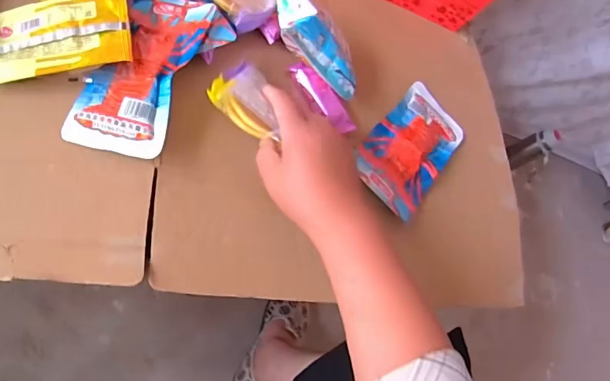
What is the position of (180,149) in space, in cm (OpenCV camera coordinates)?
(-11.9, -4.1, 44.8)

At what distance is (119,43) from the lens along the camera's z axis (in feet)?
1.382

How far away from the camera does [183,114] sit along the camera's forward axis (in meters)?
0.455

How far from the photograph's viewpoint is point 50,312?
0.742m

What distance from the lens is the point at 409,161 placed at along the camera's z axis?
0.574m

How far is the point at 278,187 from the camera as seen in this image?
0.415 m

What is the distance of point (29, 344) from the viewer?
0.708 metres

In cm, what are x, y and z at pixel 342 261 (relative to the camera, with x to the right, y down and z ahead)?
(3.1, 5.7, 38.5)

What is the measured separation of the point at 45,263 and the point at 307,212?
23.3 centimetres

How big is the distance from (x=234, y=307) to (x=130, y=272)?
52.2 centimetres

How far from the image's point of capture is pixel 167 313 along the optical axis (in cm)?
83.4

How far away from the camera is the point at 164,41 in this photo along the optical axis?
0.457 metres

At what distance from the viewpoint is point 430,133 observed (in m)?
0.607

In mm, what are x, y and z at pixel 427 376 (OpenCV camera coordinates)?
(97, 132, 329)
